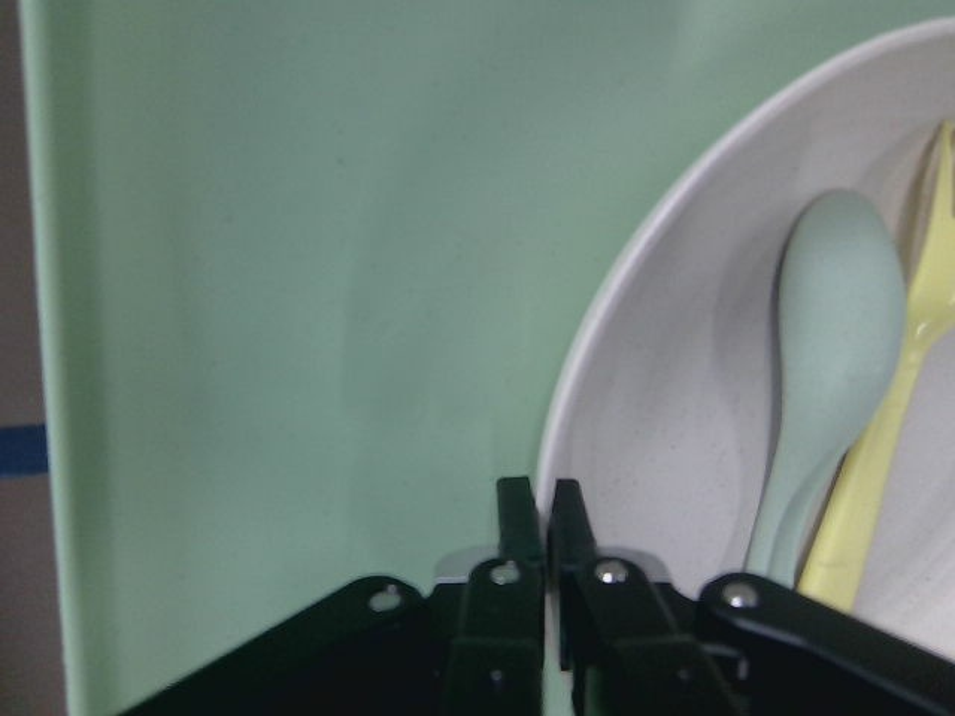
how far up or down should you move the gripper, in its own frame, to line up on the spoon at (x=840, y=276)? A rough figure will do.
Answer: Up: 2 inches
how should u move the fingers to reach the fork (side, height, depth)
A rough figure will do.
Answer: Right: 3 inches, down: 1 inch, forward: 1 inch
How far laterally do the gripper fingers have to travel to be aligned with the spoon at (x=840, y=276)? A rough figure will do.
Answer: Right: 3 inches
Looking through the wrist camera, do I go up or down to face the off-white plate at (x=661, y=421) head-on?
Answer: Up
